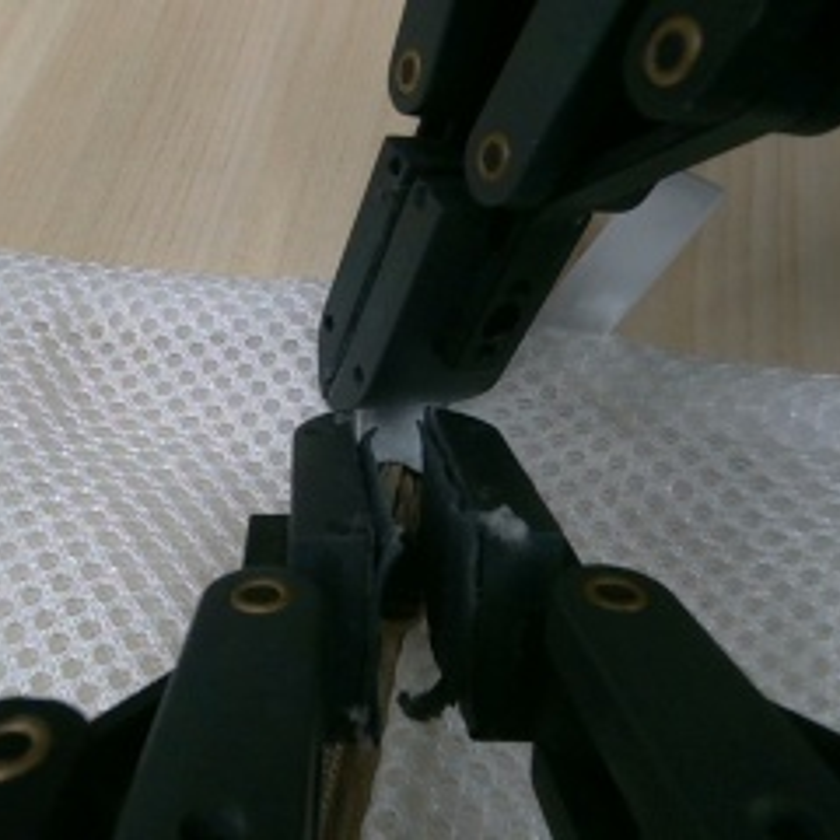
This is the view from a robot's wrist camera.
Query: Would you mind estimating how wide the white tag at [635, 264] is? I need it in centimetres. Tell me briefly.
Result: The width of the white tag at [635, 264] is 1.1cm.
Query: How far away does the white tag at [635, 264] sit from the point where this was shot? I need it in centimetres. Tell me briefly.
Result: The distance from the camera to the white tag at [635, 264] is 11.7cm.
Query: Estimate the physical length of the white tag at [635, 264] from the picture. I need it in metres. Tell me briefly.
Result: Tip to tip, the white tag at [635, 264] measures about 0.030m.
